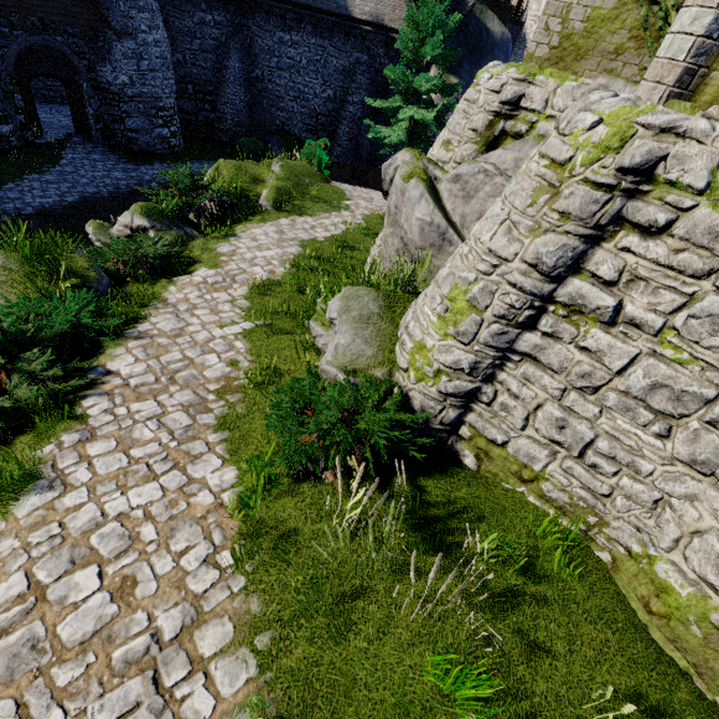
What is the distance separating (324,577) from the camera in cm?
403

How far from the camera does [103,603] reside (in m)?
3.48

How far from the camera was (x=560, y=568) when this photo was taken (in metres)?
4.68

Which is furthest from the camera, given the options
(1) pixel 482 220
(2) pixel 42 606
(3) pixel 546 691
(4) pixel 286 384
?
(4) pixel 286 384

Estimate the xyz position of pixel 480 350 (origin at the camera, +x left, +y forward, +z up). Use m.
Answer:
(-1.55, 5.14, 0.11)

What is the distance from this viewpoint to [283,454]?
474 cm

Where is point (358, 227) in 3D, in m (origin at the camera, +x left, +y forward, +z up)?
(0.04, 13.44, 4.39)

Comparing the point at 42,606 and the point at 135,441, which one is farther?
the point at 135,441

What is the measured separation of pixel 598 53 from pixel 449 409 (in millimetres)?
6409

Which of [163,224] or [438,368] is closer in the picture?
[438,368]

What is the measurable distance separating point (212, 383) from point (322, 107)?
25846 millimetres

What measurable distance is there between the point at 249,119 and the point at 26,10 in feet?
39.7

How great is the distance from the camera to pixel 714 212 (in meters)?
3.72

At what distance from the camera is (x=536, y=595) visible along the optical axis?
14.2 ft

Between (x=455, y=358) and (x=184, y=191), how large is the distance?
11373mm

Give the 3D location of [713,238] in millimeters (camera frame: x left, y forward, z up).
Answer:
(-3282, 3778, 1114)

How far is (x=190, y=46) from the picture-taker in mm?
24408

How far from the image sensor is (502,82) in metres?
7.24

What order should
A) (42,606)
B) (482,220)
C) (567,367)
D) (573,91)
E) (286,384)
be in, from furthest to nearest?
(573,91) → (286,384) → (482,220) → (567,367) → (42,606)

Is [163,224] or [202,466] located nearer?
[202,466]

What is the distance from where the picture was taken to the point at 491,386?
542 centimetres

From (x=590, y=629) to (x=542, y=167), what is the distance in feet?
16.4

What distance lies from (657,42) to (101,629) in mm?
10225
